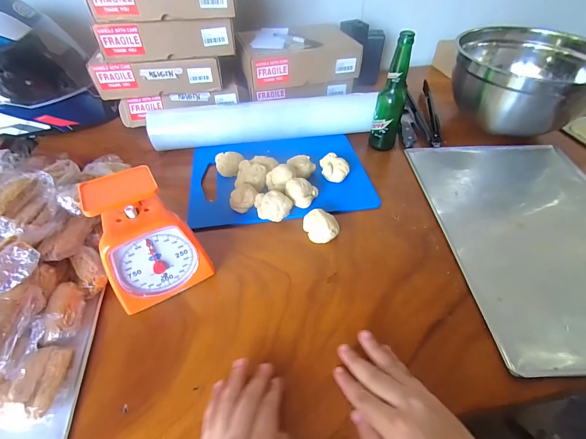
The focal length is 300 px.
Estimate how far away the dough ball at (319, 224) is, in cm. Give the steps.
Edges: (302, 226), (339, 226)
True span ~ 5.9 cm
Span in pixels = 339 - 302 = 37 px
Depth = focal length * true span / span in pixels = 300 * 5.9 / 37 = 47.8 cm
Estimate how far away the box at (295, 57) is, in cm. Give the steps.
Edges: (242, 64), (363, 48)
True span ~ 29.3 cm
Span in pixels = sqrt((363 - 242)**2 + (64 - 48)**2) = 122 px
Depth = focal length * true span / span in pixels = 300 * 29.3 / 122 = 72.0 cm
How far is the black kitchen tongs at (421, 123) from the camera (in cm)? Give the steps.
Edges: (423, 82), (440, 146)
True span ~ 16.6 cm
Span in pixels = sqrt((440 - 423)**2 + (146 - 82)**2) = 66 px
Depth = focal length * true span / span in pixels = 300 * 16.6 / 66 = 75.5 cm
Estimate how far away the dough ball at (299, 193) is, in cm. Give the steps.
Edges: (287, 182), (311, 203)
True span ~ 5.6 cm
Span in pixels = sqrt((311 - 287)**2 + (203 - 182)**2) = 32 px
Depth = focal length * true span / span in pixels = 300 * 5.6 / 32 = 52.5 cm
